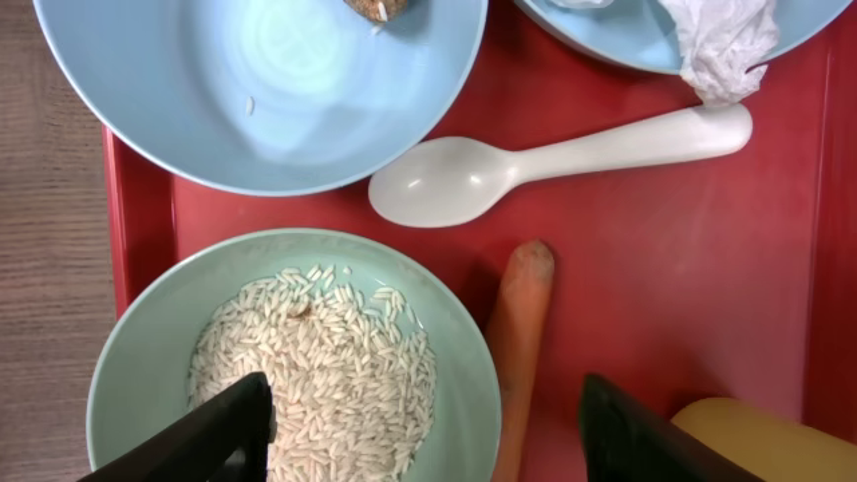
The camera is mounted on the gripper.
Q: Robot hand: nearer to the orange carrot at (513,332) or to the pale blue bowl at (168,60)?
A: The nearer one: the orange carrot.
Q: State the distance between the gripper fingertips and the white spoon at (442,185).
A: About 86 mm straight-line.
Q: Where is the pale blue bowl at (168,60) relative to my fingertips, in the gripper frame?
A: Move the gripper 91 mm left, 63 mm up and 92 mm forward.
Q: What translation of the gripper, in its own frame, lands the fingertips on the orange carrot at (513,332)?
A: The fingertips will meet the orange carrot at (513,332) after a gripper-frame move of 33 mm right, 31 mm down and 62 mm forward.
